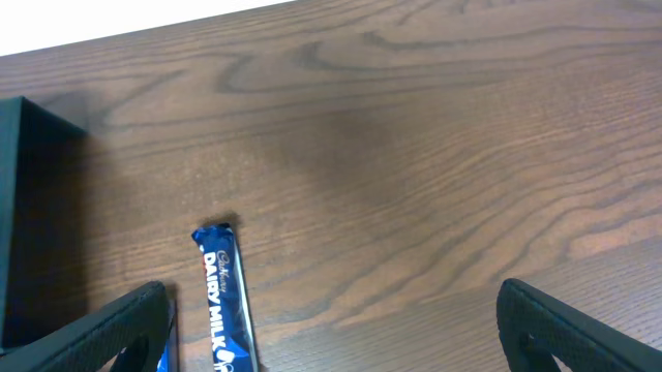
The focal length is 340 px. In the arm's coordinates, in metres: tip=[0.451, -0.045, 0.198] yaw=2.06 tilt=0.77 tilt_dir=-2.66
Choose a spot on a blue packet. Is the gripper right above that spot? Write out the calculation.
Blue packet: at (233, 342)
Where the gripper would land: (325, 304)
Offset right in the image ≈ -0.071 m
Offset up in the image ≈ -0.028 m
Image right, in the arm's axes = (cos(yaw), sin(yaw)) = (cos(2.06), sin(2.06)) = (-0.470, 0.883)
Image up, in the arm's axes = (-sin(yaw), cos(yaw)) = (-0.883, -0.470)
Move = offset right × image right + offset up × image up = -0.071 × (-0.470, 0.883) + (-0.028) × (-0.883, -0.470) = (0.058, -0.050) m
Goal = tip + move = (0.451, -0.045) + (0.058, -0.050) = (0.509, -0.095) m
Length of the move = √(0.058² + (-0.050)²) = 0.077 m
Lined up (within 0.02 m)? 0.077 ≥ 0.02, so no
